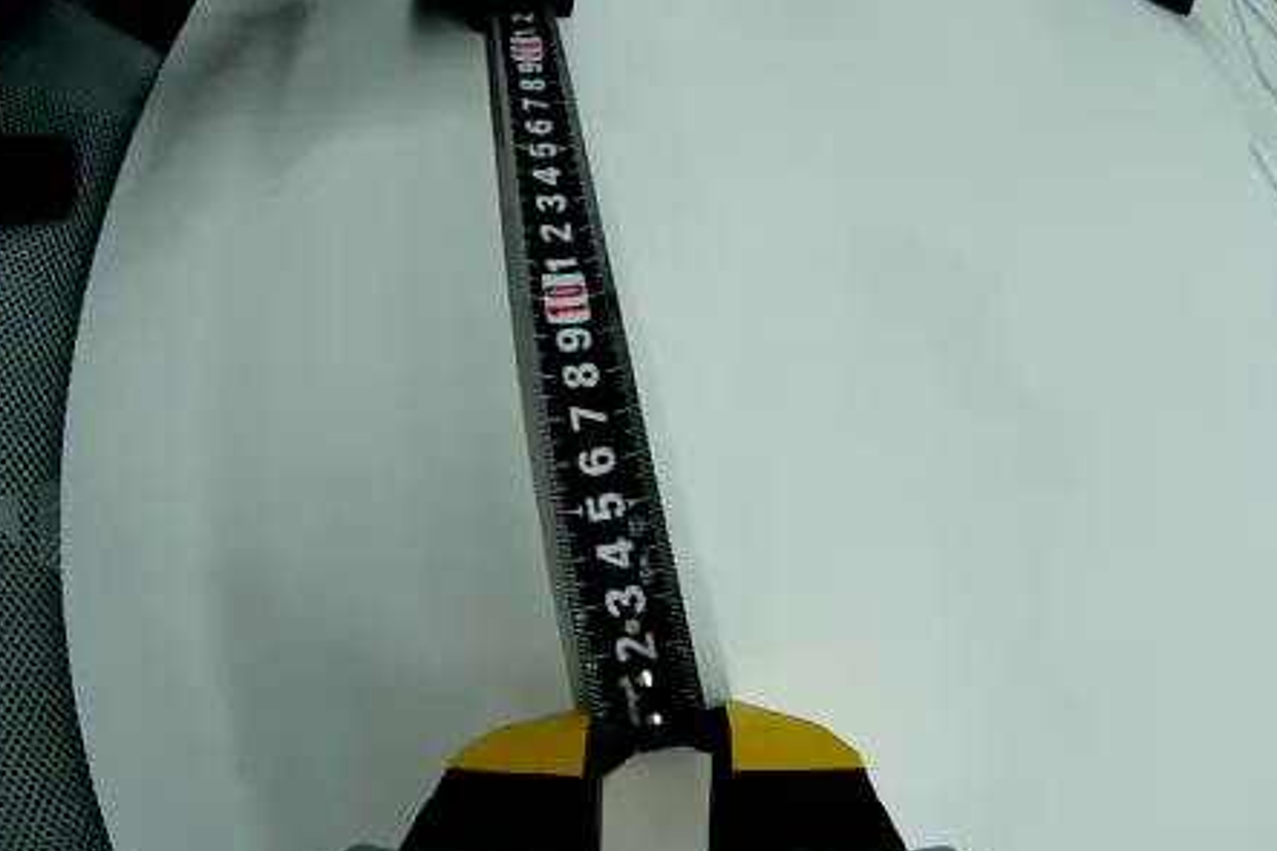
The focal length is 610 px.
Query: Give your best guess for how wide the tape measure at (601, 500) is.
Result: 0.023 m
